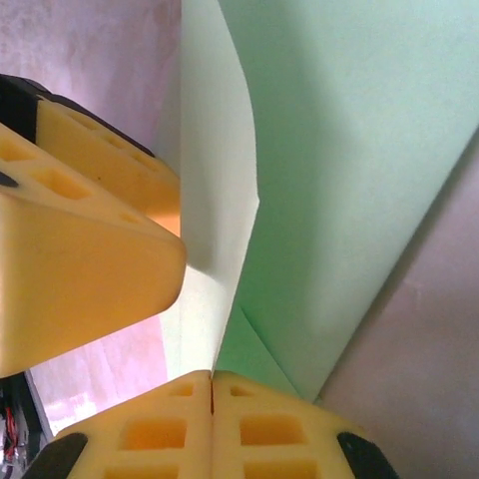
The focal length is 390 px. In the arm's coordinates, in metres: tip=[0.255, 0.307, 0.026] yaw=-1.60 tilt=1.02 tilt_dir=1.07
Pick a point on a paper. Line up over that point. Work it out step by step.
Paper: pixel (218, 147)
Spot straight below the gripper: (250, 379)
Offset right in the image ≈ -0.010 m
Offset up in the image ≈ 0.061 m
Image right, in the arm's axes = (cos(yaw), sin(yaw)) = (cos(-1.60), sin(-1.60)) = (-0.029, -1.000)
Image up, in the arm's axes = (-sin(yaw), cos(yaw)) = (1.000, -0.029)
Move = offset right × image right + offset up × image up = -0.010 × (-0.029, -1.000) + 0.061 × (1.000, -0.029) = (0.061, 0.008) m
New position = tip + move = (0.255, 0.307) + (0.061, 0.008) = (0.316, 0.315) m
Distance to move = √(0.061² + 0.008²) = 0.062 m
Lined up already (within 0.02 m)? 0.062 ≥ 0.02, so no
